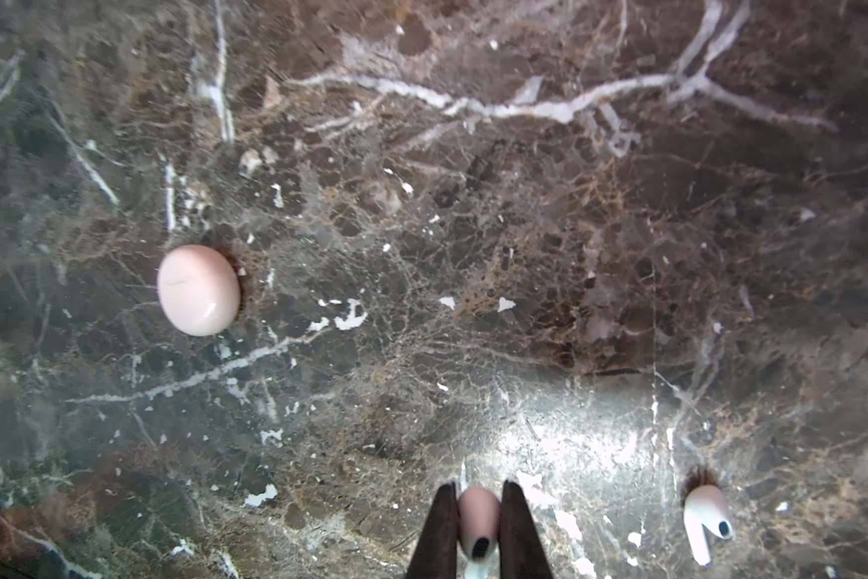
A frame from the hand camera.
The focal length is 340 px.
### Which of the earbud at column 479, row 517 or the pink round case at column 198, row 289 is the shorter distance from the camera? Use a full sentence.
Looking at the earbud at column 479, row 517 and the pink round case at column 198, row 289, the camera sits closer to the earbud.

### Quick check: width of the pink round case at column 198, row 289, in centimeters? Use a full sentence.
For the pink round case at column 198, row 289, the width is 4.9 cm.

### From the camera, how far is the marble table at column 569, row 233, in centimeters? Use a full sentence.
The marble table at column 569, row 233 sits 14.0 cm from the camera.

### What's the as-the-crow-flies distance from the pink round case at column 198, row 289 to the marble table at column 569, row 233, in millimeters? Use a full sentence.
The distance of the pink round case at column 198, row 289 from the marble table at column 569, row 233 is about 201 mm.

